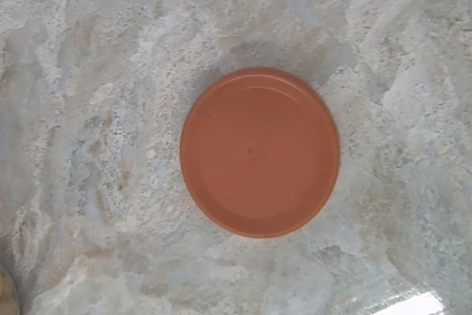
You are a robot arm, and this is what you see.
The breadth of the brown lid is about eight centimetres.
